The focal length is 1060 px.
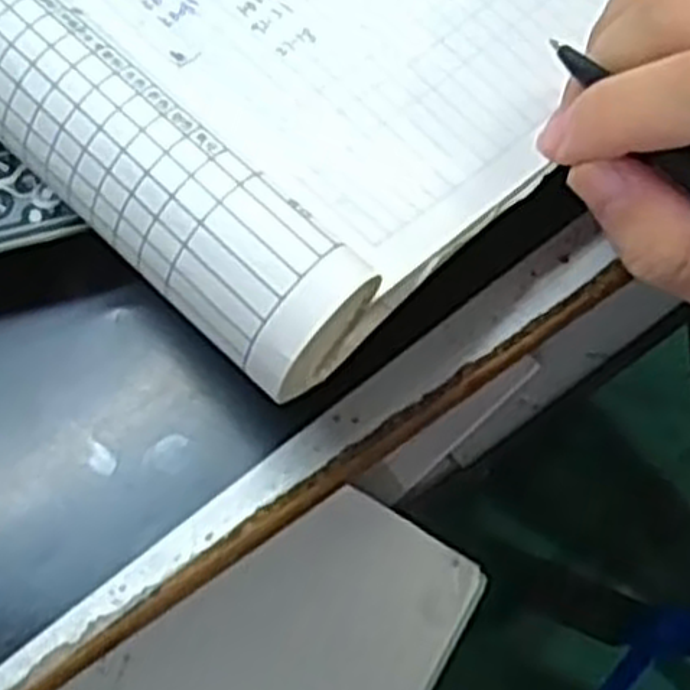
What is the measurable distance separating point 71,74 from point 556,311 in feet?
0.48

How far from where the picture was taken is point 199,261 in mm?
241

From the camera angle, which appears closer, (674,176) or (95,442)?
(674,176)

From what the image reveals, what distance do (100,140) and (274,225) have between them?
4.9 centimetres

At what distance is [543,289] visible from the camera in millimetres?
300

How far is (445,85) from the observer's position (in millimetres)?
286

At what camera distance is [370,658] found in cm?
45.5

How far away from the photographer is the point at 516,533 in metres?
1.12

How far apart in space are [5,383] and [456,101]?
0.15 meters

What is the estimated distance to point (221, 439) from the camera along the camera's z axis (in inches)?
11.28

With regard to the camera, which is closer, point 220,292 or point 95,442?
point 220,292

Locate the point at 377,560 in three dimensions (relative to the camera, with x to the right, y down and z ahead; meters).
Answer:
(0.013, 0.085, 0.457)

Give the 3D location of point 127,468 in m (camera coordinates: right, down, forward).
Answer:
(-0.057, 0.031, 0.287)

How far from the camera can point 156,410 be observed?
29.1cm

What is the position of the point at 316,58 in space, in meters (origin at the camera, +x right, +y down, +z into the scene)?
(-0.008, -0.078, 0.283)

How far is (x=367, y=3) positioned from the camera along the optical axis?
0.29 meters

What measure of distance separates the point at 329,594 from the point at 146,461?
0.19 m

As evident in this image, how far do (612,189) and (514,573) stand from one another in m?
0.90

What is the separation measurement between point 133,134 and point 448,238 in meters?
0.08

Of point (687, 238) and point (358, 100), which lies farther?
point (358, 100)
